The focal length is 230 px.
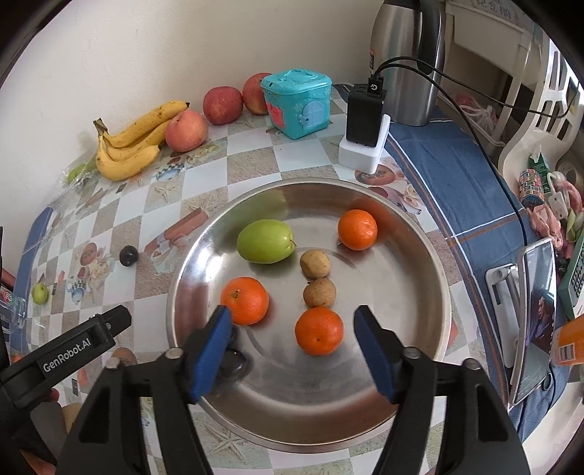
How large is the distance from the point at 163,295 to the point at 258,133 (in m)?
0.265

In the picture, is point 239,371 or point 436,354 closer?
point 436,354

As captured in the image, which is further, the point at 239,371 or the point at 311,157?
the point at 311,157

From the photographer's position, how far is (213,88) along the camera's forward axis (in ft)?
1.000

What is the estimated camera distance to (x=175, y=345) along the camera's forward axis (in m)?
0.152

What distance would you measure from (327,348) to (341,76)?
50.3 cm

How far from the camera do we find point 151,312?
20.1cm

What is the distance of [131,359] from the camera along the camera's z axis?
0.584ft

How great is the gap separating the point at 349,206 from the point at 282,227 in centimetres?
7.2

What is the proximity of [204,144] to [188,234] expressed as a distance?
0.584 feet

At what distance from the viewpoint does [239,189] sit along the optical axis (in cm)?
25.6

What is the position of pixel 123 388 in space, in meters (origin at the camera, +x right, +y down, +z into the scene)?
(-0.057, 0.046, 0.049)

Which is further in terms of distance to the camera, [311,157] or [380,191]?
[311,157]

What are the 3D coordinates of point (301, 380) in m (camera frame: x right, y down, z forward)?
(0.009, 0.106, 0.161)

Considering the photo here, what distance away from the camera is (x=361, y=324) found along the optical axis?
0.101 meters

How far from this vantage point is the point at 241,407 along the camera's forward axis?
140mm

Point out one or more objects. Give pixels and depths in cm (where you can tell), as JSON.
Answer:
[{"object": "white block", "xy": [360, 157], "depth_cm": 23.6}, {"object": "teal toy box", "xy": [298, 102], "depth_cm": 23.7}, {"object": "green apple", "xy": [265, 241], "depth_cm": 18.5}, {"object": "steel bowl", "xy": [420, 292], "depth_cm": 16.7}, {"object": "phone", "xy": [535, 318]}, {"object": "steel kettle", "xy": [405, 62]}]

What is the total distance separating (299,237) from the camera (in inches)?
8.60
